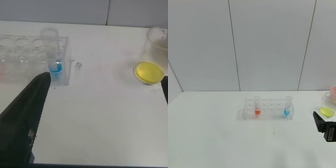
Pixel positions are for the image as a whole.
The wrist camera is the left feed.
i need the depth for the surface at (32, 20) 0.506 m
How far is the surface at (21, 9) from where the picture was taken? 0.482 m
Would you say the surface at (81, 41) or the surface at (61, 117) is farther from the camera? The surface at (81, 41)
